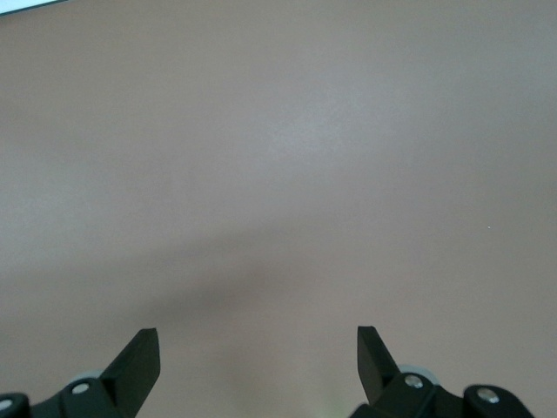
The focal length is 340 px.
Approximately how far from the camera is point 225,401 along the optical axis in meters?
0.676

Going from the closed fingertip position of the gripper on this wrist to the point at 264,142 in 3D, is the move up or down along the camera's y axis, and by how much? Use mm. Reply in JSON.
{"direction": "up", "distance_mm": 187}

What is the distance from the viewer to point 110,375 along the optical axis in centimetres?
11.7

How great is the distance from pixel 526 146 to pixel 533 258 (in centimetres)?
21.7

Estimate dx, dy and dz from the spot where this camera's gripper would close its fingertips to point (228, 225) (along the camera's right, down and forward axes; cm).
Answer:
(-8.9, -3.2, 47.9)

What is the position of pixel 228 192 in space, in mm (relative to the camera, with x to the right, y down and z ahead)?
(-99, -33, 638)

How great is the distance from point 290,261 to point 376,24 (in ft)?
1.529

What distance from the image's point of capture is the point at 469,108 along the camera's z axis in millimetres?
625

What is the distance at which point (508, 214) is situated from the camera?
0.644m

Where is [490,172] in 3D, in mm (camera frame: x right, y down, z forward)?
(399, -71, 636)

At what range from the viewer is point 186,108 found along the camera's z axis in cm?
62.4

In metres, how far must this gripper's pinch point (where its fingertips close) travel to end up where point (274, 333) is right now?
0.533

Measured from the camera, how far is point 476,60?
0.616m

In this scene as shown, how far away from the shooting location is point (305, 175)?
63.5 cm

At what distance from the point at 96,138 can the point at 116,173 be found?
74mm

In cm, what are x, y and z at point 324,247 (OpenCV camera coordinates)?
(8.3, 7.2, 64.8)

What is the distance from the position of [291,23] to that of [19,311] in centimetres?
75.7

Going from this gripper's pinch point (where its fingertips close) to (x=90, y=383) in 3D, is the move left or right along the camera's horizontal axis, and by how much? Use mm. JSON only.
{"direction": "left", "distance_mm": 49}

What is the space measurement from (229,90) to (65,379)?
0.650m

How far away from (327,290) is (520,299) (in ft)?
1.255

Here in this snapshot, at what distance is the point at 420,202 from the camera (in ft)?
2.100

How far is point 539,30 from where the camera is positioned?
611 mm
